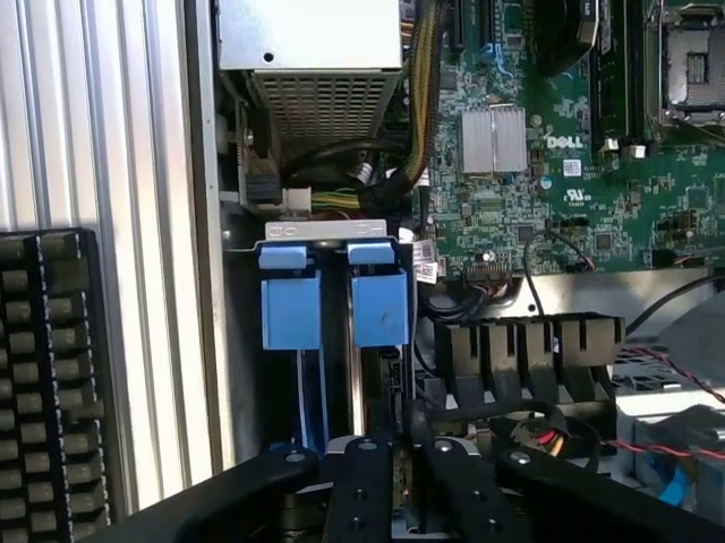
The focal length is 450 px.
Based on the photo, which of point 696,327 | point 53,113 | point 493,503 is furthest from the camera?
point 53,113

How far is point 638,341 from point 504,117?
0.640 feet

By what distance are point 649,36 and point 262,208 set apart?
0.308m

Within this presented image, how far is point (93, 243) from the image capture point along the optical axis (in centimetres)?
29.9

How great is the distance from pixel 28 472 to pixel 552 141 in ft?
1.345

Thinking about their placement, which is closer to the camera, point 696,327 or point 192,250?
point 696,327

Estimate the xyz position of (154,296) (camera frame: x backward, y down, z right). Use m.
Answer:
(-0.316, 0.015, -0.148)

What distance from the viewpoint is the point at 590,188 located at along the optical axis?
316 millimetres

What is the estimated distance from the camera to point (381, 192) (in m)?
0.234

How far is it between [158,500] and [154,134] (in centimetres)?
26.6

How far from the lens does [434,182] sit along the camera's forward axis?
30.7 centimetres

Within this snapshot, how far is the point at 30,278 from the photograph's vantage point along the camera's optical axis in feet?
0.910

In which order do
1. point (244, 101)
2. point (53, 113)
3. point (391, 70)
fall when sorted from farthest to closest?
point (53, 113) > point (244, 101) > point (391, 70)

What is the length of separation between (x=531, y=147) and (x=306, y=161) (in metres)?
0.176

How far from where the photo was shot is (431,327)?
31.0 centimetres

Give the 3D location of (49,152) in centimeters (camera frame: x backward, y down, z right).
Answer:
(-30.5, -8.6, -21.6)

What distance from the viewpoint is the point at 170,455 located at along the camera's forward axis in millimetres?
322

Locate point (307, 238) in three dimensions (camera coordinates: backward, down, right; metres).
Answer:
(-0.164, -0.014, -0.020)

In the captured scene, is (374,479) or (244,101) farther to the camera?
(244,101)

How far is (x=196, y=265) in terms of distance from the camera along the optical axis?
1.043 ft

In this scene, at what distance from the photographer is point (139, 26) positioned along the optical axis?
1.009 feet

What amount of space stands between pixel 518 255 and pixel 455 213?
2.12 inches
